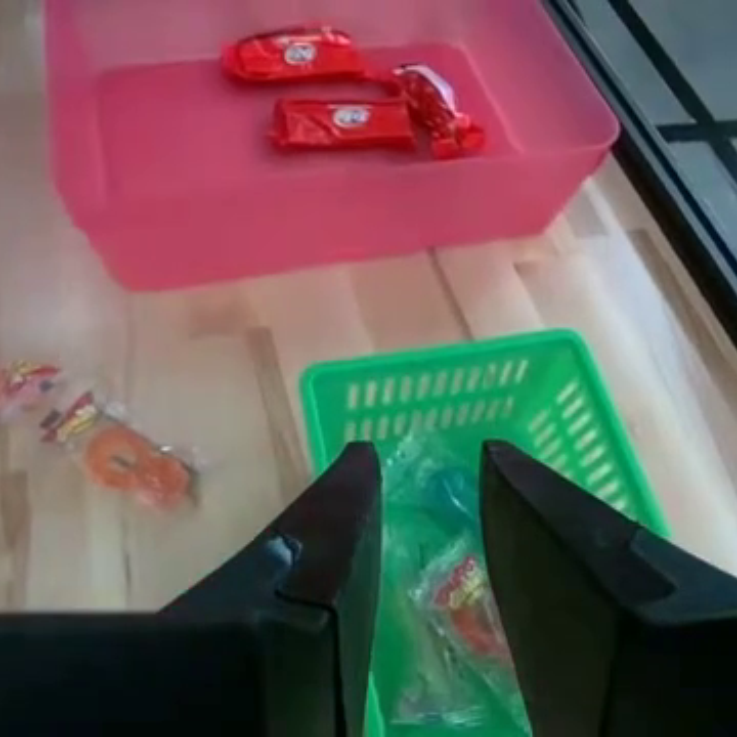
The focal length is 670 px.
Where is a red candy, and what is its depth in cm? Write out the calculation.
Pixel: (295, 54)
Endpoints: (224, 54), (359, 54)
Apparent size = 359 − 224 = 135 px
Physical size ≈ 8.0 cm
Depth = focal length × physical size / apparent size = 670 × 8.0 / 135 = 39.7 cm
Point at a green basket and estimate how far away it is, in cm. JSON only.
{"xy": [510, 387], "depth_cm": 27.8}
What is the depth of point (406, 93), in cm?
38.9
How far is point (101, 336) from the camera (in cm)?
30.1
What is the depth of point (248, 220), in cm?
29.1
